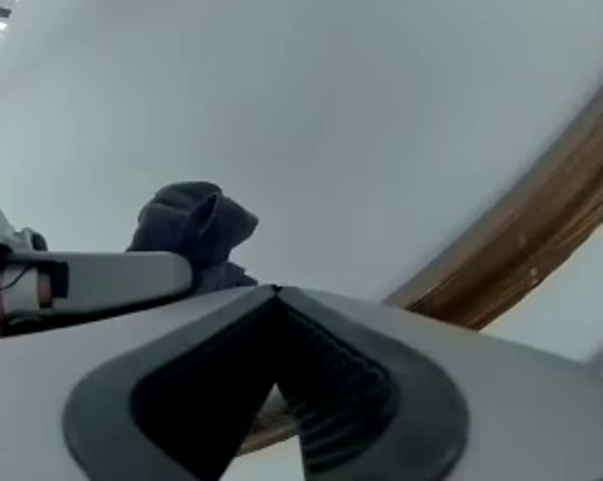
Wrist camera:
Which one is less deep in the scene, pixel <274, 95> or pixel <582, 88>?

Pixel <582, 88>

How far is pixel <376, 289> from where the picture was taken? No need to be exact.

About 14 inches

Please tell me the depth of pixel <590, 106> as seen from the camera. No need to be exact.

About 8 inches

